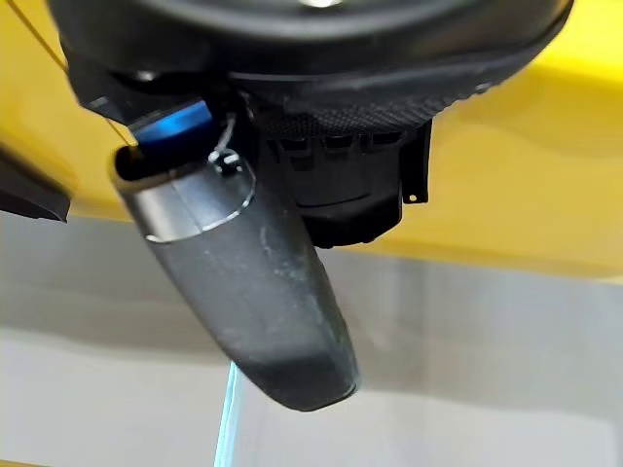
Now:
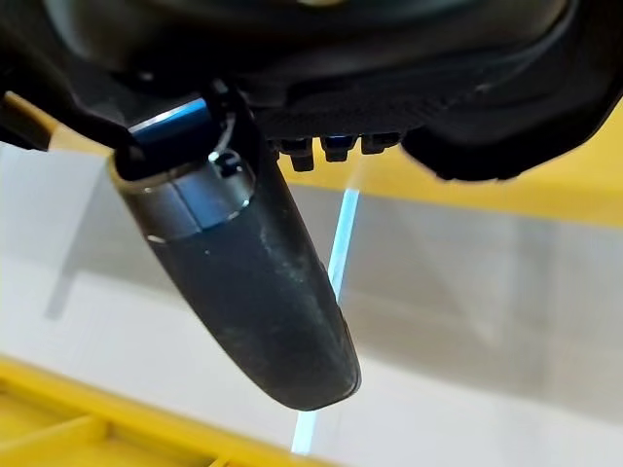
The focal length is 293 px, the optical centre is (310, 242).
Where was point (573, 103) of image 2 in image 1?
moved
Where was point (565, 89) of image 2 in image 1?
moved
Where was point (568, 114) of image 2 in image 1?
moved
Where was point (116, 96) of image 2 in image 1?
on the gripper
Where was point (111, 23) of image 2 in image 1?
on the gripper
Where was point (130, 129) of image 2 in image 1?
on the gripper
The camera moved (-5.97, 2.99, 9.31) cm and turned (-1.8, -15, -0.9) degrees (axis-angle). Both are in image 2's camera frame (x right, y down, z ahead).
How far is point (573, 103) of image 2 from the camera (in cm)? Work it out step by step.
Match in image 1: it moved, so can't triangulate
Depth ≈ 7.2 cm
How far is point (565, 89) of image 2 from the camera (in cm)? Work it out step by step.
Match in image 1: it moved, so can't triangulate
Depth ≈ 6.9 cm
